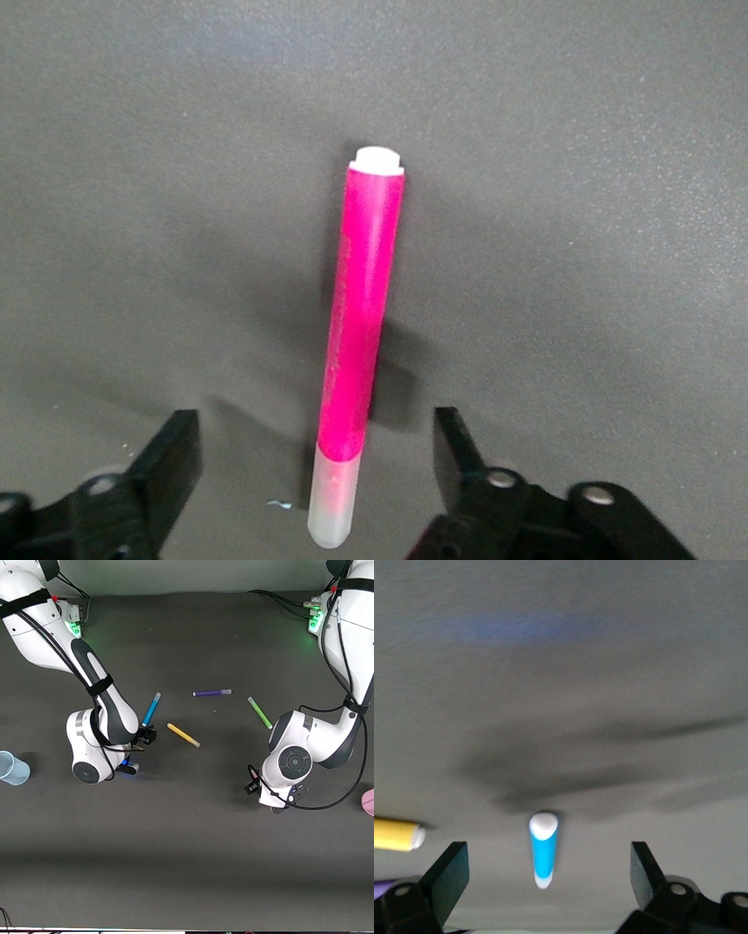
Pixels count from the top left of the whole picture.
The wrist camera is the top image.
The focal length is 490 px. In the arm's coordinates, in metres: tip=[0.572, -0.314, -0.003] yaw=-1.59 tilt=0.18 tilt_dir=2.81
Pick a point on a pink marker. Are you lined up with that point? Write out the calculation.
Pink marker: pixel (364, 321)
Where the gripper would land: (318, 447)
Gap right in the image ≈ 0.017 m
Gap up in the image ≈ 0.051 m
Image right, in the arm's axes = (cos(yaw), sin(yaw)) = (cos(-1.59), sin(-1.59)) = (-0.019, -1.000)
Image up, in the arm's axes = (-sin(yaw), cos(yaw)) = (1.000, -0.019)
Move = gap right * image right + gap up * image up = 0.017 * (-0.019, -1.000) + 0.051 * (1.000, -0.019) = (0.051, -0.018) m
Target = tip + move = (0.572, -0.314) + (0.051, -0.018) = (0.623, -0.332) m
Distance to move = sqrt(0.051^2 + (-0.018)^2) = 0.054 m
Lined up (within 0.02 m)? 0.054 >= 0.02, so no
